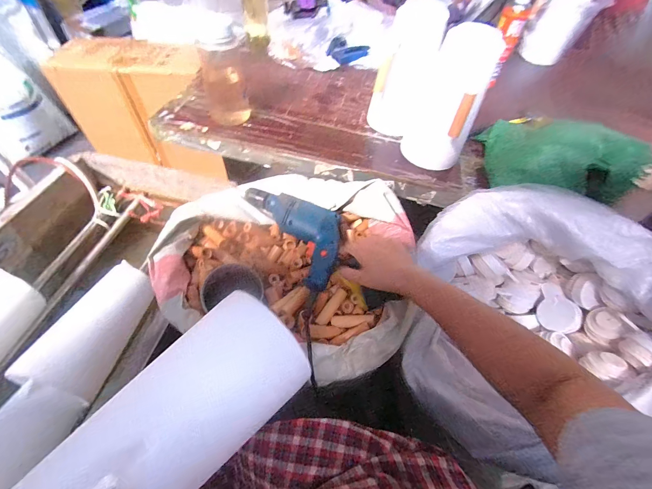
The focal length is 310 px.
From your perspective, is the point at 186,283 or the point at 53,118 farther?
the point at 53,118

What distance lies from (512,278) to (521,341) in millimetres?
349

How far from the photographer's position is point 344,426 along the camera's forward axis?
1.356 ft

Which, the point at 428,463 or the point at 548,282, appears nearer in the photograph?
the point at 428,463

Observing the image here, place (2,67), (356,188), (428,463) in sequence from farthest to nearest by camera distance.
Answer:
(2,67) > (356,188) > (428,463)

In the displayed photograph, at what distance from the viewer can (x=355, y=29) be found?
3.305 ft

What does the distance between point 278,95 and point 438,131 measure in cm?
42.7

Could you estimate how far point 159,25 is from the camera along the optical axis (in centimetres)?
96.7

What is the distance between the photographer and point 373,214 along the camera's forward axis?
609 mm

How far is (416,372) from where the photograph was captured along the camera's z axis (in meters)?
0.525

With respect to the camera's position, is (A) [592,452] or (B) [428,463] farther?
(B) [428,463]

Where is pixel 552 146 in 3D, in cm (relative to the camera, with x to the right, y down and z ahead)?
(43.8, -19.0, 59.5)

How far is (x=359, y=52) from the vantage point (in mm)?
954

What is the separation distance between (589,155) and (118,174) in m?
1.047

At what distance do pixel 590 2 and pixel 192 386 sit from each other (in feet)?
4.920

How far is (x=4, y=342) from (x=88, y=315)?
0.527ft

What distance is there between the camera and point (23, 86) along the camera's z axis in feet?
4.172

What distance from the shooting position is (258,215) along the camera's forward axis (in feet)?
2.070

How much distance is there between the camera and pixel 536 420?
330 millimetres

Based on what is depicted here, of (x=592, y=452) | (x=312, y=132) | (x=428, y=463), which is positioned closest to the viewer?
(x=592, y=452)

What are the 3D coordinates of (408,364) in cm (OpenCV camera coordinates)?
(14.4, 20.8, 53.3)

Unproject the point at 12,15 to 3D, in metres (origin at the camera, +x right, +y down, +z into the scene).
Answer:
(-1.226, -0.895, 1.201)

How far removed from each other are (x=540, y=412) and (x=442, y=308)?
0.144 m
